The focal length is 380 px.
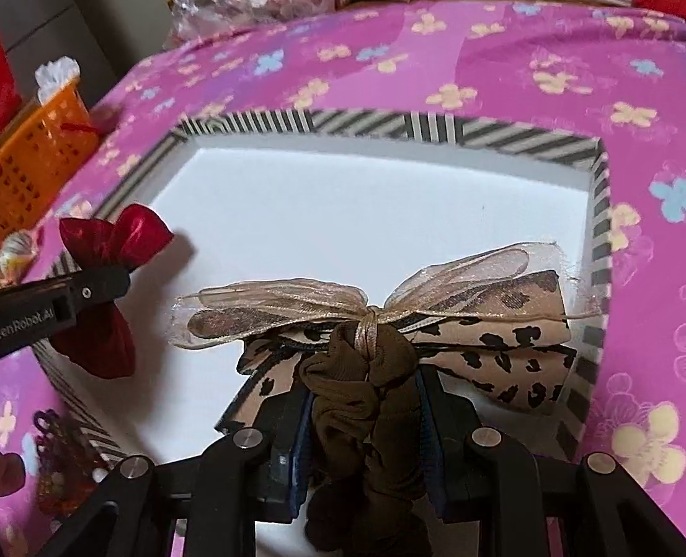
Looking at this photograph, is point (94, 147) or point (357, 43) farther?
point (94, 147)

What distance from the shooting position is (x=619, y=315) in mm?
138

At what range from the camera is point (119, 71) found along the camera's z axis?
133.9 centimetres

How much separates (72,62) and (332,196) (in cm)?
51.5

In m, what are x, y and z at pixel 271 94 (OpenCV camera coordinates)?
(-0.077, -0.195, 0.369)

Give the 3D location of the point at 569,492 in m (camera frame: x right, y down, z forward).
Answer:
(0.046, 0.045, 0.060)

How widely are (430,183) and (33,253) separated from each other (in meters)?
0.426

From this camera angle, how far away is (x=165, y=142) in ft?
0.973

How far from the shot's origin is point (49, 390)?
0.701 feet

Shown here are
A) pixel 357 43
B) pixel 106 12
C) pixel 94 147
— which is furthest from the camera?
pixel 106 12

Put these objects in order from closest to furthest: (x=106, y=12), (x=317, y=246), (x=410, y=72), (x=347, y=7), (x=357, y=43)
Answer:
(x=317, y=246) < (x=410, y=72) < (x=357, y=43) < (x=347, y=7) < (x=106, y=12)

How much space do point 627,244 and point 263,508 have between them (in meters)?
0.194

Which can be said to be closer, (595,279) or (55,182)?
(595,279)

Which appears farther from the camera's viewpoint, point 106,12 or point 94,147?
point 106,12

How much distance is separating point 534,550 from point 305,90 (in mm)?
391

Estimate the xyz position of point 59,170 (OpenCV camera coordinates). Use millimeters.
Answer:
(-419, -154, 433)

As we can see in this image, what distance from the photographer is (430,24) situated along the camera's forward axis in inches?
15.00

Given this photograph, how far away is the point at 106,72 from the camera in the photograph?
1051 millimetres

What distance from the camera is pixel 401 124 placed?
0.208m

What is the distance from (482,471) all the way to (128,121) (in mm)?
627

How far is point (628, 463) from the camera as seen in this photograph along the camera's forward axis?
0.336 ft

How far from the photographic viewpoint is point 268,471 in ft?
0.235

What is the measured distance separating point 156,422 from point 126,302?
0.325 ft
